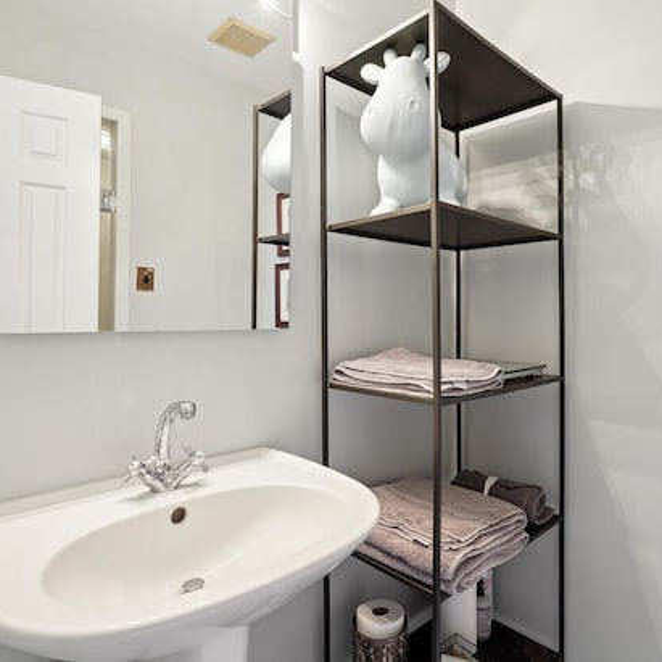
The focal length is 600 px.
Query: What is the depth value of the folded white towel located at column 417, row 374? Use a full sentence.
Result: The picture puts the folded white towel located at column 417, row 374 at a depth of 1.120 m.
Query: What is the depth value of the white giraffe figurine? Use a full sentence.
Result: The picture puts the white giraffe figurine at a depth of 1.157 m.
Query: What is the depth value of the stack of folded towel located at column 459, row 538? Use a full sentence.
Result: The picture puts the stack of folded towel located at column 459, row 538 at a depth of 1.121 m.
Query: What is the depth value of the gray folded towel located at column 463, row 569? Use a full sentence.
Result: The picture puts the gray folded towel located at column 463, row 569 at a depth of 1.113 m.
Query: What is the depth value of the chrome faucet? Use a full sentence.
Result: The picture puts the chrome faucet at a depth of 0.980 m.
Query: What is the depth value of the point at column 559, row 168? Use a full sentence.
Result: The picture puts the point at column 559, row 168 at a depth of 1.396 m.
